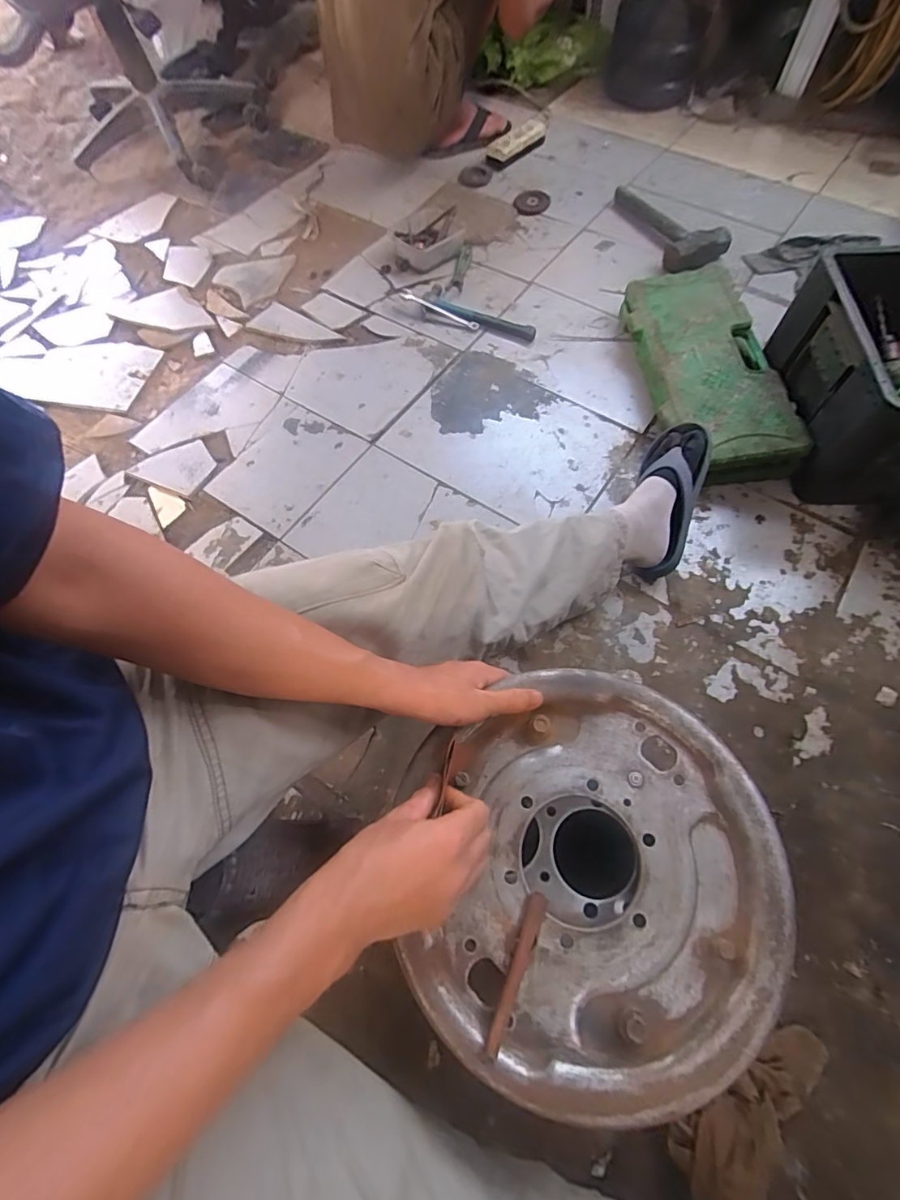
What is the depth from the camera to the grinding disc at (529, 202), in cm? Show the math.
Edges: (512, 203), (550, 202)
Physical span across the view ≈ 9.3 cm
Span in pixels = √((550 − 512)² + (203 − 202)²) = 38 px
Focal length ≈ 500 px
Distance from the camera = focal length × physical span / span in pixels = 500 × 9.3 / 38 = 122.4 cm
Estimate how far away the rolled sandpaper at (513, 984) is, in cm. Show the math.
Edges: (539, 892), (492, 1060)
Physical span across the view ≈ 12.4 cm
Span in pixels = √((539 − 492)² + (1060 − 892)²) = 174 px
Distance from the camera = focal length × physical span / span in pixels = 500 × 12.4 / 174 = 35.6 cm
